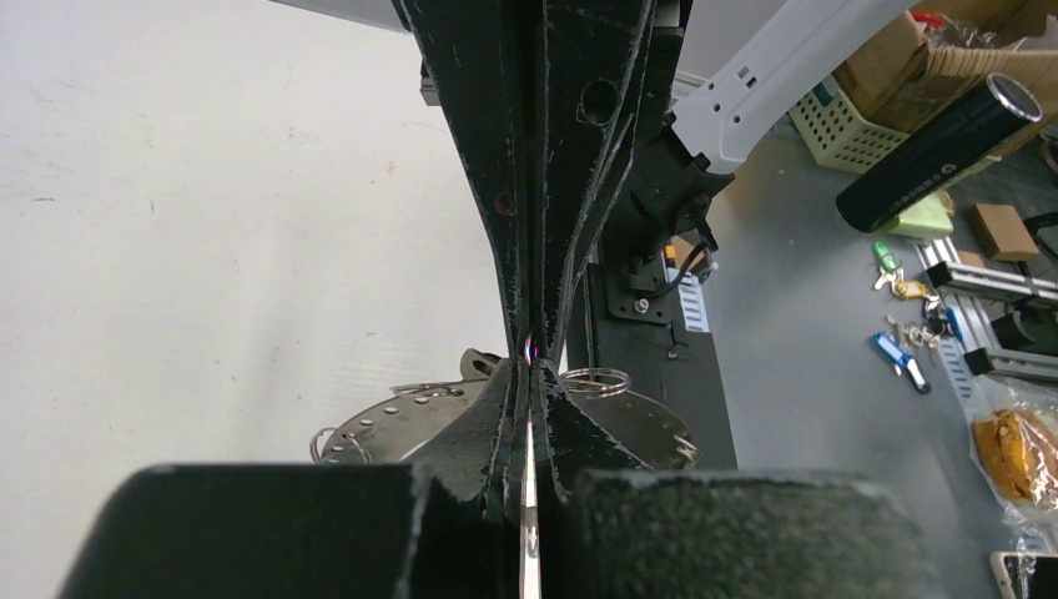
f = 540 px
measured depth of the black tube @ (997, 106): 22.2in
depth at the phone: 20.7in
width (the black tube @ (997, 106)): 2.7in
